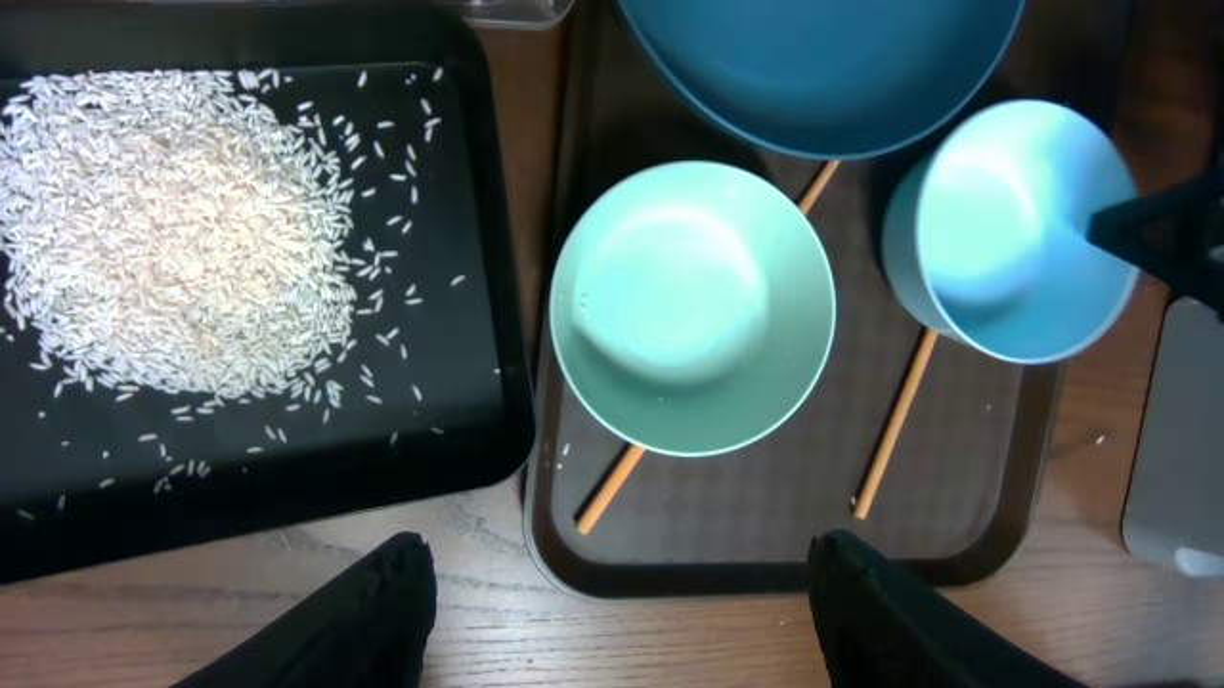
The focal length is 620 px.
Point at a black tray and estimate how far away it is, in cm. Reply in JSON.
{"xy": [329, 474], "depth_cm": 27.0}
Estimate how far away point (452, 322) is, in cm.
27.6
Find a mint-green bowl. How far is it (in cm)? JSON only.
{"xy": [691, 299], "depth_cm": 29.8}
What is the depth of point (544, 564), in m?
0.291
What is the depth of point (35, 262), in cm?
23.4
